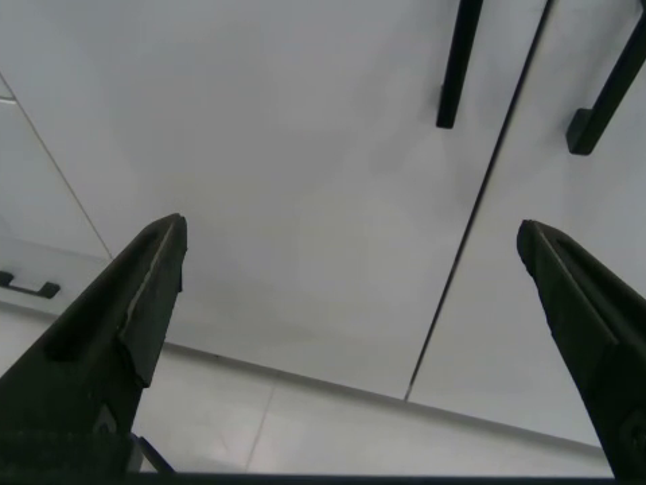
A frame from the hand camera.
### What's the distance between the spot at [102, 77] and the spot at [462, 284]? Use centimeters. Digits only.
37.4

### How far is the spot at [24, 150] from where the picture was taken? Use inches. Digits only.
18.4

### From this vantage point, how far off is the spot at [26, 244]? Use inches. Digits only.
25.5

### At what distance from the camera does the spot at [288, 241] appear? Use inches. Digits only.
18.2

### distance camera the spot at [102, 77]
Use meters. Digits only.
0.366

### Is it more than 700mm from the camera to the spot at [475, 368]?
no

